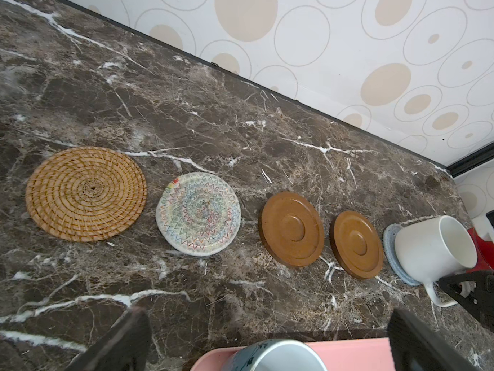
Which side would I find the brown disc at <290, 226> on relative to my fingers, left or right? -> right
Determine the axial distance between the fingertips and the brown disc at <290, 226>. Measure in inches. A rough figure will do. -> 10 in
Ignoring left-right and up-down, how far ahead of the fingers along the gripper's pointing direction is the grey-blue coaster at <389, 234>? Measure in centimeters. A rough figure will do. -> 31 cm
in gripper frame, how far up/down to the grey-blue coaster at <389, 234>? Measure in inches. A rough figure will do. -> 8 in down
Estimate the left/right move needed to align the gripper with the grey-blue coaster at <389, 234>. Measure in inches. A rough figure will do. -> 9 in to the right
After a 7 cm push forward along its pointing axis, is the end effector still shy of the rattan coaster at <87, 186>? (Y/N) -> Y
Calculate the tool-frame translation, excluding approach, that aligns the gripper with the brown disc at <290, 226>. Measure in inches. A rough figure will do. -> 1 in to the right and 5 in down
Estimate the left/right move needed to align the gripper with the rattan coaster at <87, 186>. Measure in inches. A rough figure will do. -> 8 in to the left
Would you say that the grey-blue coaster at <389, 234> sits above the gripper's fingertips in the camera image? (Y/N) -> Y
